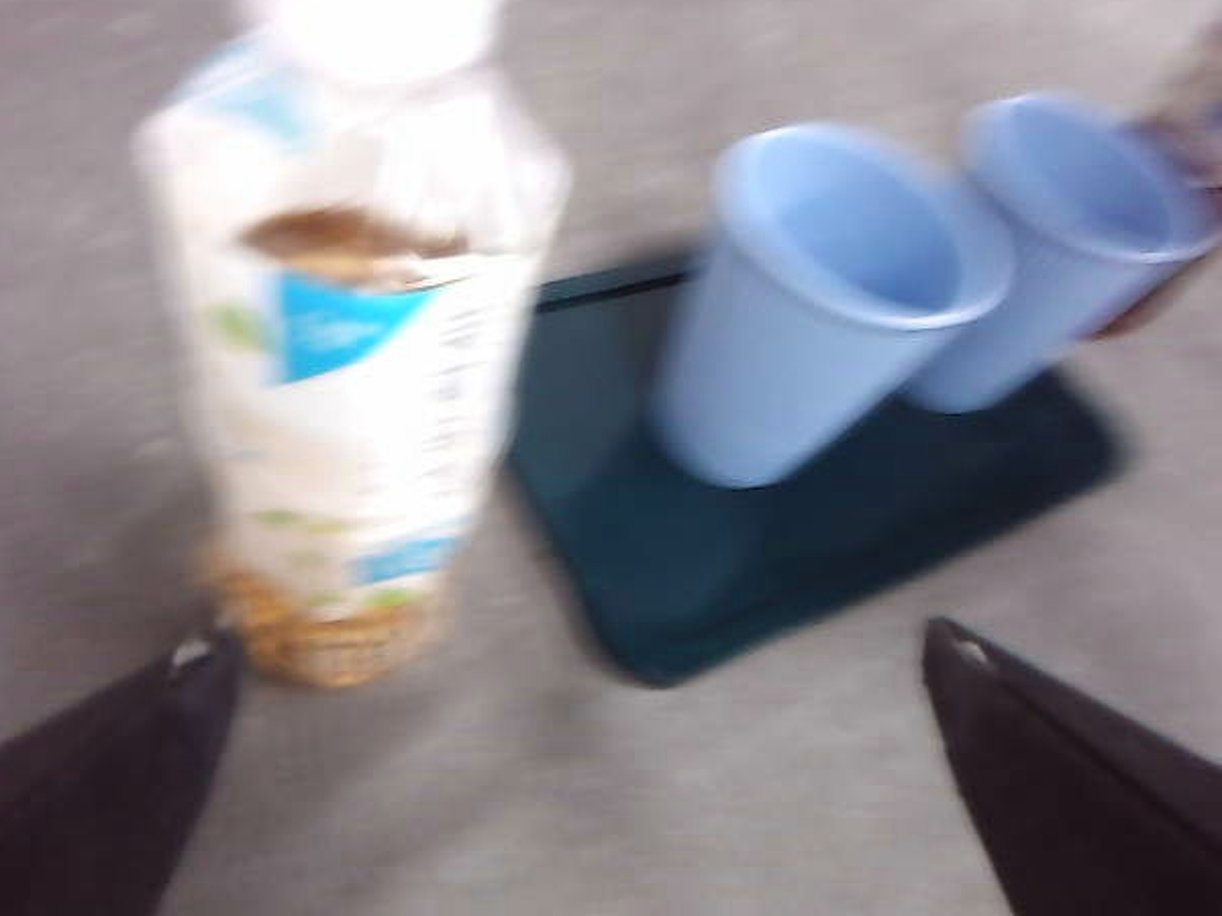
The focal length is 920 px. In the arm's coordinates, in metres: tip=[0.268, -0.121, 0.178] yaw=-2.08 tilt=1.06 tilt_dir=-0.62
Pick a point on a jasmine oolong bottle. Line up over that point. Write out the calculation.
Jasmine oolong bottle: pixel (355, 323)
Where the gripper would land: below the image
Offset right in the image ≈ -0.037 m
Offset up in the image ≈ 0.042 m
Image right, in the arm's axes = (cos(yaw), sin(yaw)) = (cos(-2.08), sin(-2.08)) = (-0.487, -0.873)
Image up, in the arm's axes = (-sin(yaw), cos(yaw)) = (0.873, -0.487)
Move = offset right * image right + offset up * image up = -0.037 * (-0.487, -0.873) + 0.042 * (0.873, -0.487) = (0.055, 0.012) m
New position = tip + move = (0.268, -0.121) + (0.055, 0.012) = (0.323, -0.109) m
Length of the move = sqrt(0.055^2 + 0.012^2) = 0.056 m
Lined up already (within 0.02 m)? 0.056 >= 0.02, so no
